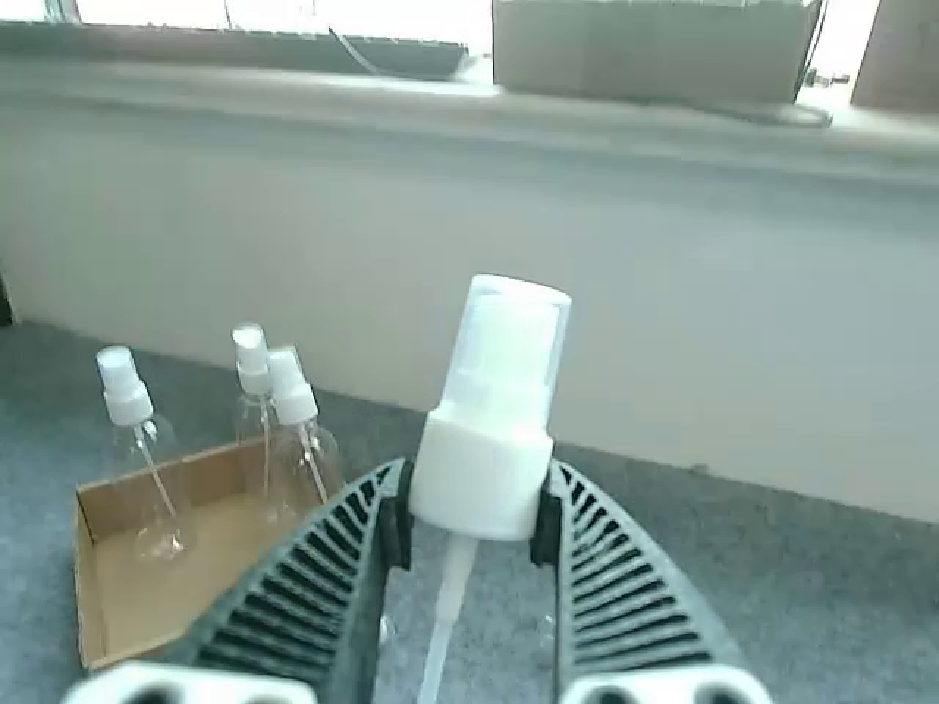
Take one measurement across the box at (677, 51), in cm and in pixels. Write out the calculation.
True size ≈ 17.6 cm
Edge pixels: (493, 51), (807, 51)
Size in the image = 807 − 493 = 314 px
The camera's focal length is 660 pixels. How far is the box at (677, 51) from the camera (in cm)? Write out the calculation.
Distance from the camera = focal length × true size / size in the image = 660 × 17.6 / 314 = 37.0 cm
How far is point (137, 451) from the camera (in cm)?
39.7
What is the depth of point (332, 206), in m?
0.53
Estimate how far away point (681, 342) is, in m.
0.48
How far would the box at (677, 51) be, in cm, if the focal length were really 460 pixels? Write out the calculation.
Distance from the camera = focal length × true size / size in the image = 460 × 17.6 / 314 = 25.8 cm
